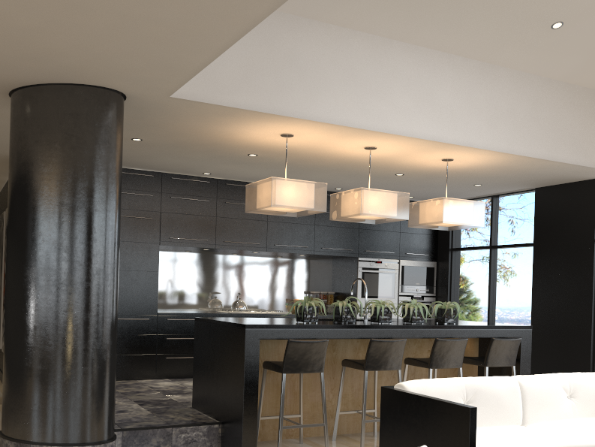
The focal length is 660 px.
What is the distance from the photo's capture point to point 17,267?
185 inches

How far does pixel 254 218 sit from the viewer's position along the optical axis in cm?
863

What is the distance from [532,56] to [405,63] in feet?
4.44

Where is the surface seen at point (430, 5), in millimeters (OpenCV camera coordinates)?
(1076, -1753, 5620)

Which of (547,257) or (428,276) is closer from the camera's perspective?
(547,257)

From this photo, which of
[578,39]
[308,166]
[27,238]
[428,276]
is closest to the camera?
[27,238]

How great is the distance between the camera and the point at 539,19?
597 centimetres

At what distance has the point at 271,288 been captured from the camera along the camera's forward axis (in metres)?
9.43

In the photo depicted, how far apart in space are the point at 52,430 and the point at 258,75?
121 inches

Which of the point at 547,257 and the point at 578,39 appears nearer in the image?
the point at 578,39

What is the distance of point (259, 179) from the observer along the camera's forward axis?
8429 millimetres

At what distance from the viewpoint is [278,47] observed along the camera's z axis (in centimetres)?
544

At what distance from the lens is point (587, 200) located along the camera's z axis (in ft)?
25.7

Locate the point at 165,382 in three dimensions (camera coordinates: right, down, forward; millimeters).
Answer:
(-1551, 1862, 7600)

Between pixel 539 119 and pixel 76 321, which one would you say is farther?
pixel 539 119

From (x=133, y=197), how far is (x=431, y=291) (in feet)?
15.2

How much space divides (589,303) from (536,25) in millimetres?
3337

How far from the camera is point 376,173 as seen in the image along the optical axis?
25.7 ft

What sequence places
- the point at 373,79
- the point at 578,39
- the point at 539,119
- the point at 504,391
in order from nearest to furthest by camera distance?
the point at 504,391
the point at 373,79
the point at 578,39
the point at 539,119

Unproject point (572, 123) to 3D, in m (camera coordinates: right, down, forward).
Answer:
(2.83, -1.01, 7.03)

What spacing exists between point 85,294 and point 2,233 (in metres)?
5.20

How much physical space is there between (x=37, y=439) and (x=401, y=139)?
392 centimetres

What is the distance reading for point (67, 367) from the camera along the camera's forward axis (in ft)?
14.8
